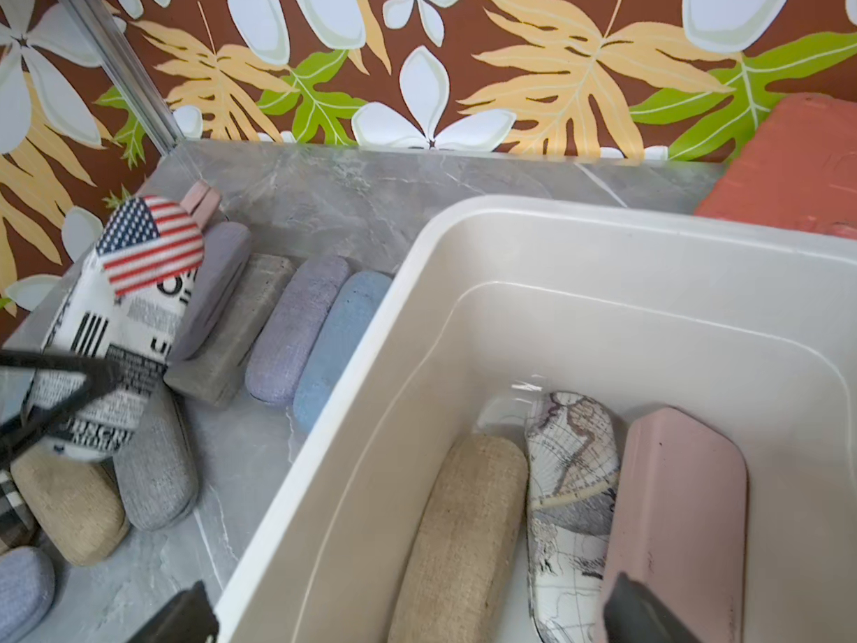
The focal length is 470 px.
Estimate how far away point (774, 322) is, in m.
0.232
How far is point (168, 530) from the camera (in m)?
0.402
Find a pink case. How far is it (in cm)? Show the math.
Pixel: (679, 519)
Edge pixels: (606, 557), (744, 562)
Size in pixels = sqrt((744 - 606)^2 + (562 - 557)^2) = 138 px
True size: about 7.8 cm
Depth = focal length * true size / size in pixels = 470 * 7.8 / 138 = 26.6 cm
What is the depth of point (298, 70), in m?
0.619
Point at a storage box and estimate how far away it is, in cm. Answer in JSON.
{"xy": [809, 342], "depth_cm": 22.9}
